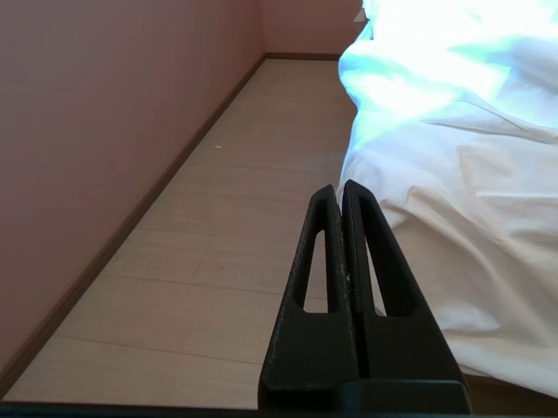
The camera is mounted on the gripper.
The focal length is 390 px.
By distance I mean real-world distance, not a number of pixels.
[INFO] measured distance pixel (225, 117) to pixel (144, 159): 514 mm.
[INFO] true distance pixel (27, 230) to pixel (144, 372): 392 mm.
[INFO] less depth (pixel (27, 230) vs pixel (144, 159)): Pixel (27, 230).
